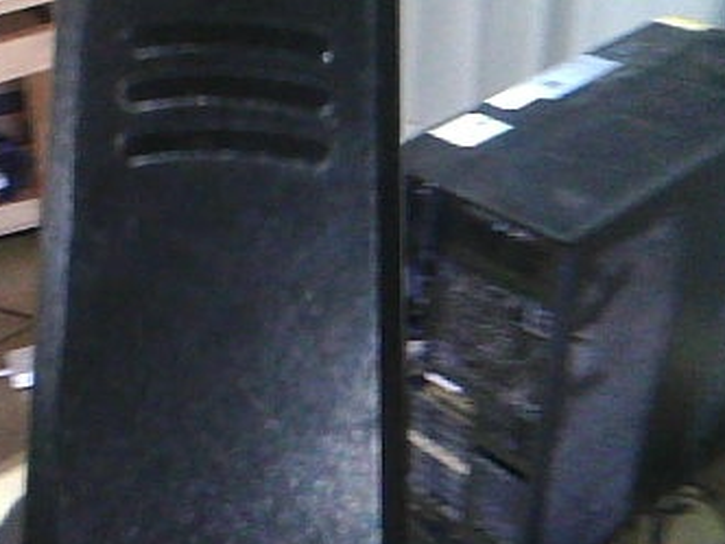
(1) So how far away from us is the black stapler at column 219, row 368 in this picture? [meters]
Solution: roughly 0.095 metres
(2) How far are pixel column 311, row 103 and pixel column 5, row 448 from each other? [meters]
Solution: roughly 1.599 metres
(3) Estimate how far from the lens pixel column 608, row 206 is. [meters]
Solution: roughly 1.110 metres
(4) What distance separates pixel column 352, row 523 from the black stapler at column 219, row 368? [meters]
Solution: roughly 0.018 metres
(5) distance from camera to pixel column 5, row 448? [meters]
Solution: roughly 1.585 metres
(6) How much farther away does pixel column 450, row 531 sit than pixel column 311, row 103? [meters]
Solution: roughly 1.259 metres
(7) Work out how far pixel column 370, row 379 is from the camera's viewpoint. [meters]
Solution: roughly 0.098 metres
